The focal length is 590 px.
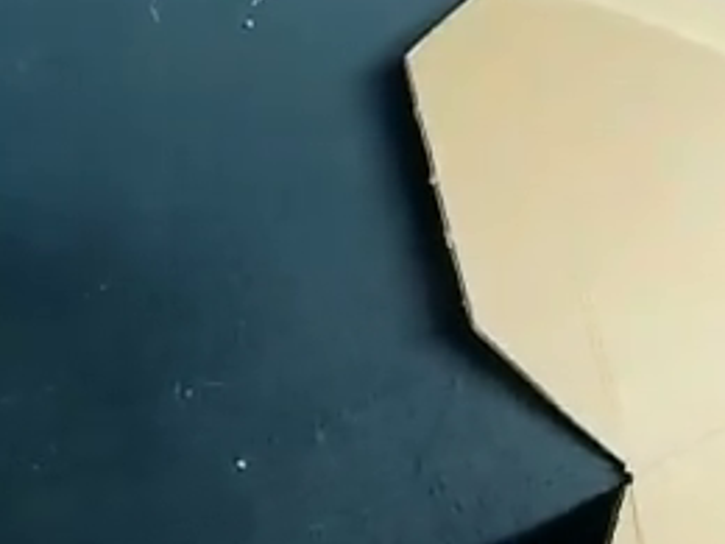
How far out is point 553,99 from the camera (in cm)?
14.5

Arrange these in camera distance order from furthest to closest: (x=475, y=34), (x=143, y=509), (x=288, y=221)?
1. (x=475, y=34)
2. (x=288, y=221)
3. (x=143, y=509)

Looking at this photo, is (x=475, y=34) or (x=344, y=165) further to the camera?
(x=475, y=34)

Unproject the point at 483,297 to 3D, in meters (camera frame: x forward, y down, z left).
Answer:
(0.114, 0.005, -0.024)

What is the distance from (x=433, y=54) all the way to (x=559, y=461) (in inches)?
3.74

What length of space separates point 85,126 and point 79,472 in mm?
58

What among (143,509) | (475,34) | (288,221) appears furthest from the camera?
(475,34)

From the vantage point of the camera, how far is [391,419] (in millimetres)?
103

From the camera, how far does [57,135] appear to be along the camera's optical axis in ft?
0.312

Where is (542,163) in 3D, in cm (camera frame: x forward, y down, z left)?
(13.5, -2.7, -4.2)

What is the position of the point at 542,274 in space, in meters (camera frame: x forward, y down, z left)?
(0.124, 0.000, -0.039)

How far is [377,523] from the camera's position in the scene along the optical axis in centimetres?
9.5

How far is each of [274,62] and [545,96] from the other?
0.230 feet

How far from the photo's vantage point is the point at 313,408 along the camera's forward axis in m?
0.098

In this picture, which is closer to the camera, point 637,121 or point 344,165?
point 344,165

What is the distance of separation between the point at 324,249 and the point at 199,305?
0.026 meters

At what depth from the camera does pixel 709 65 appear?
19.7 cm

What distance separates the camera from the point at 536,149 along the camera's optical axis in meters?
0.136

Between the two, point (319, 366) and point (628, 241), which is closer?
point (319, 366)

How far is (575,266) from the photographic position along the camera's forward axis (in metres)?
0.129

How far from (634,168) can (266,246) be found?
4.16 inches

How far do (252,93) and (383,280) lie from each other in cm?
4.6

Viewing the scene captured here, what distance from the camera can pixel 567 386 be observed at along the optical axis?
11.8 cm
